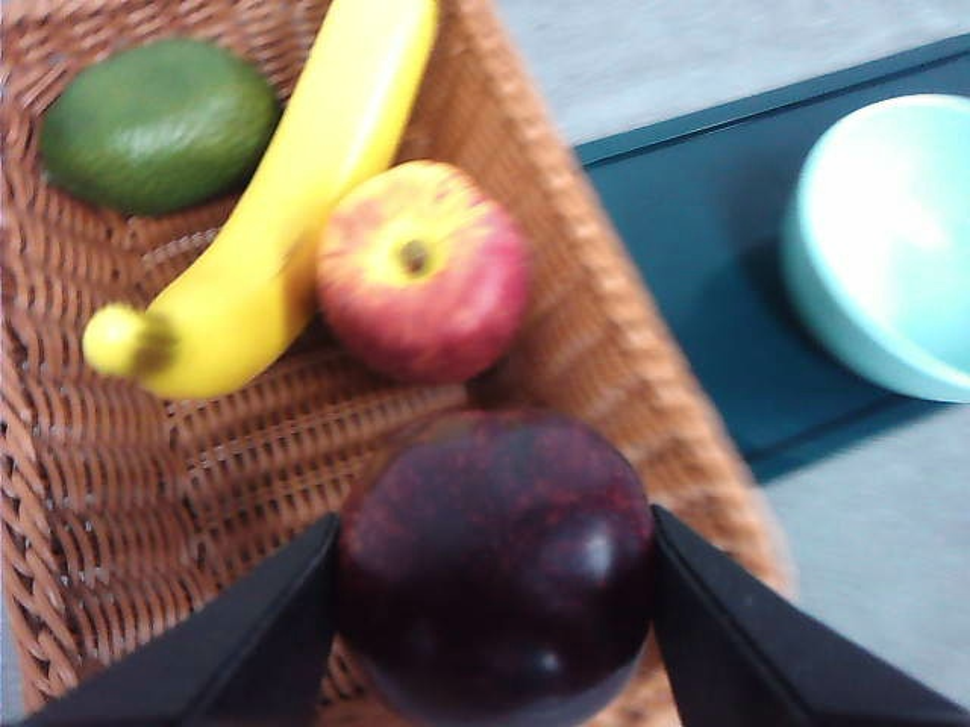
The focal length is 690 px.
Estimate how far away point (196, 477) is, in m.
0.25
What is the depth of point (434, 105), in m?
0.29
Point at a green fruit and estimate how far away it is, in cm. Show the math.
Position in the image: (162, 127)
Edges: (44, 165), (271, 90)
Size in the image = √((271 - 44)² + (165 - 90)²) = 239 px
Actual size ≈ 8.5 cm
Depth = focal length · actual size / size in the image = 690 · 8.5 / 239 = 24.5 cm
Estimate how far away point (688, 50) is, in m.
0.35
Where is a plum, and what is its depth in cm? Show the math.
Position in the image: (496, 549)
Edges: (338, 568), (652, 568)
Size in the image = 652 - 338 = 314 px
Actual size ≈ 4.8 cm
Depth = focal length · actual size / size in the image = 690 · 4.8 / 314 = 10.5 cm
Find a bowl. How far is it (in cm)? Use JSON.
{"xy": [876, 220], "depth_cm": 30.4}
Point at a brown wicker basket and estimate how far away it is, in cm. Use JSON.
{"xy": [143, 500], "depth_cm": 22.5}
